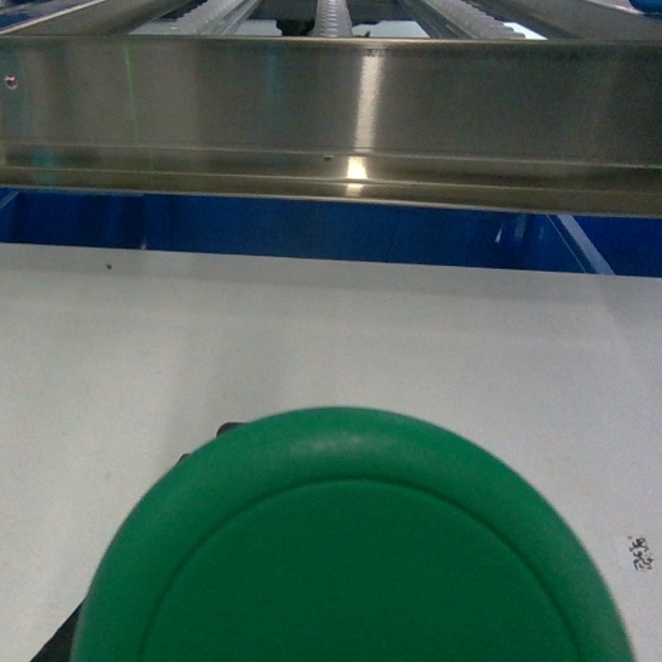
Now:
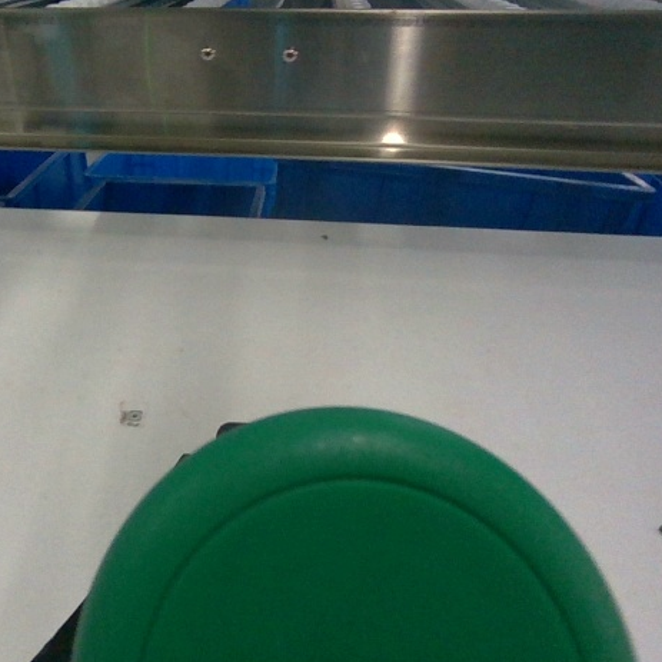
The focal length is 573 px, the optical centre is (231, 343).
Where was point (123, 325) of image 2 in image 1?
out of view
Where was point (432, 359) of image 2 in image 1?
[176, 400]
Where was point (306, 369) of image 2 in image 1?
[41, 410]
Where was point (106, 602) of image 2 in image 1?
on the gripper
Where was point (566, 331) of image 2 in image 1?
[331, 368]
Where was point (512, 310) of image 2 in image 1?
[283, 346]
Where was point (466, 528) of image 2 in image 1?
on the gripper
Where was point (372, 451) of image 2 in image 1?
on the gripper
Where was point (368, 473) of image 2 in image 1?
on the gripper
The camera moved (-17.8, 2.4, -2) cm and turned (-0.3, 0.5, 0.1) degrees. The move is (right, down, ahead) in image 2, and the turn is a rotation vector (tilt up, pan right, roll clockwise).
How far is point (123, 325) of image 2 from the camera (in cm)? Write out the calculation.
Same point in image 1: out of view, so can't triangulate
Depth by eye ≈ 42.4 cm
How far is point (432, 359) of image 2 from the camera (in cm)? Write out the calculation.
Same point in image 1: (176, 400)
Lens distortion: small
With the camera's turn undone = (176, 400) rotated by (0.3, -0.5, -0.1) degrees = (171, 397)
Disparity in x = 171 - 432 = -261 px
Pixels from centre = 171 - 231 = -60 px
Depth = (focal length × move right - pixels from centre × move ahead) / disparity = (573 × (-17.8) - (-60) × (-2)) / (-261) = (-10199.4 - 120) / (-261) = -10319.4 / (-261) = 39.5 cm
